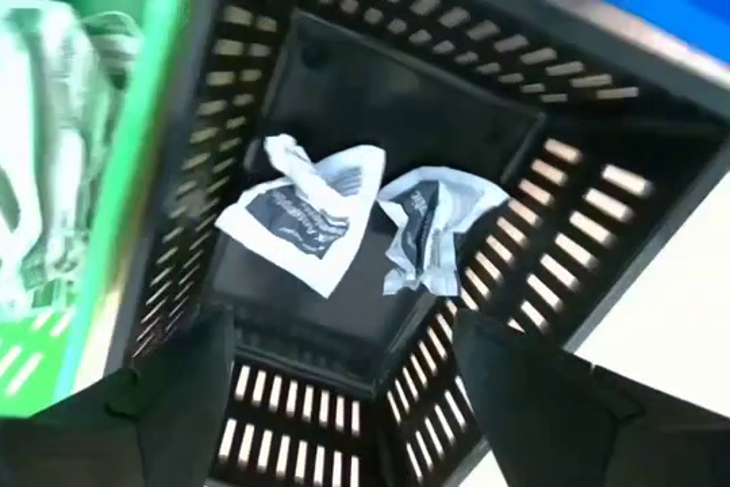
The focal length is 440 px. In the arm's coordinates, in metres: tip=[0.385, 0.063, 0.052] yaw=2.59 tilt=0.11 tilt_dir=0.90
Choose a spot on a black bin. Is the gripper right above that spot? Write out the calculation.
Black bin: pixel (488, 87)
Spot straight below the gripper: (333, 253)
Gap right in the picture ≈ 0.045 m
Gap up in the picture ≈ 0.051 m
Picture right, in the arm's axes = (cos(yaw), sin(yaw)) = (cos(2.59), sin(2.59)) = (-0.852, 0.524)
Picture up, in the arm's axes = (-sin(yaw), cos(yaw)) = (-0.524, -0.852)
Move = gap right * picture right + gap up * picture up = 0.045 * (-0.852, 0.524) + 0.051 * (-0.524, -0.852) = (-0.065, -0.020) m
Goal = tip + move = (0.385, 0.063) + (-0.065, -0.020) = (0.320, 0.043) m
Length of the move = sqrt((-0.065)^2 + (-0.020)^2) = 0.068 m
Lined up (within 0.02 m)? 0.068 >= 0.02, so no
